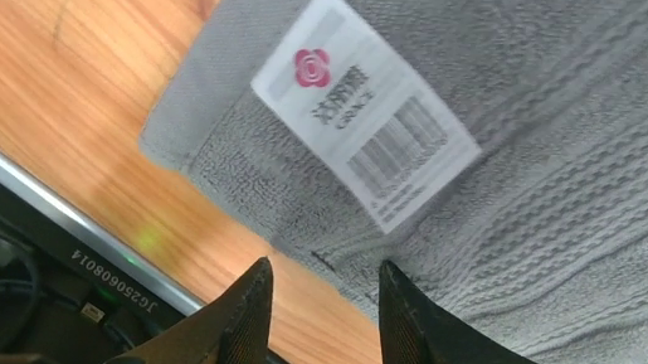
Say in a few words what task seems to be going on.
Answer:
Picking up or handling a towel
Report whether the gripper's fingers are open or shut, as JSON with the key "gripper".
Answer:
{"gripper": "open"}
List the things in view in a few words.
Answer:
Grey towel, white barcode label, black gripper fingers, dark device with a metallic edge, wooden surface
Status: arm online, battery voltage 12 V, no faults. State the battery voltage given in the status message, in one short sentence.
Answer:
The battery voltage is 12 V.
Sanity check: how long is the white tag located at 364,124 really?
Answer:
~56mm
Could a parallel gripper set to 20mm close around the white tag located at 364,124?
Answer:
no
